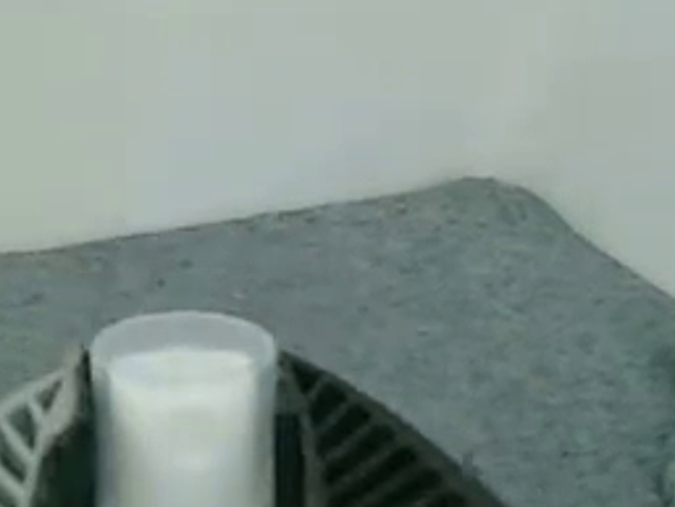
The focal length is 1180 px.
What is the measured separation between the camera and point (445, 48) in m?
0.76

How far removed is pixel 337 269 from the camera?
707mm

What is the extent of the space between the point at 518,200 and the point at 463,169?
0.144 feet

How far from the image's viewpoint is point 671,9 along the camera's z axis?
75.6 centimetres

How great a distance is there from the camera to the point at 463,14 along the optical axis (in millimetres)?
755

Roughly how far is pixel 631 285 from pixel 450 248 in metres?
0.12

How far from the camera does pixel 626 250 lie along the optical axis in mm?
821

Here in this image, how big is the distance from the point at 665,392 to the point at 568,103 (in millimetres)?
237

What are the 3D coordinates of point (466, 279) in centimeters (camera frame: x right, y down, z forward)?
(7.9, 1.6, 73.5)

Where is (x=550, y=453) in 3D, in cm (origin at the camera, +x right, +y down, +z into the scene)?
(10.6, 10.0, 61.1)

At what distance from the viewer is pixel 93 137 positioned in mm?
642

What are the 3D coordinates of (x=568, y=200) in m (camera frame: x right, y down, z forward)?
(0.162, -0.038, 0.849)

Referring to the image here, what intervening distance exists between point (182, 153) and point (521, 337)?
0.22m

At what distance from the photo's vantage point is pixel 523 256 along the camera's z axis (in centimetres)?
77.7

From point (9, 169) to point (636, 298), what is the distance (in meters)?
0.40

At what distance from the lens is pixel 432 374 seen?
2.112 ft

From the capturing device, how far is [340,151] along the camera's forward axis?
0.76 meters
